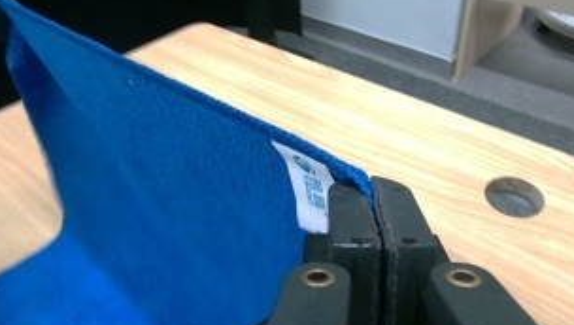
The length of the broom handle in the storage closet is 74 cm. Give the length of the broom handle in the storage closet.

The broom handle is 74 cm long.

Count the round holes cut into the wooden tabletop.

There is one round hole in the tabletop.

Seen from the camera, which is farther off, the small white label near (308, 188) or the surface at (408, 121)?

The surface at (408, 121)

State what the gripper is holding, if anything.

The gripper is holding the edge of a blue cloth.

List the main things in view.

Blue cloth, white tag, black gripper fingers, wooden table

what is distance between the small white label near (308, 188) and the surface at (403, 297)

6.6 centimetres

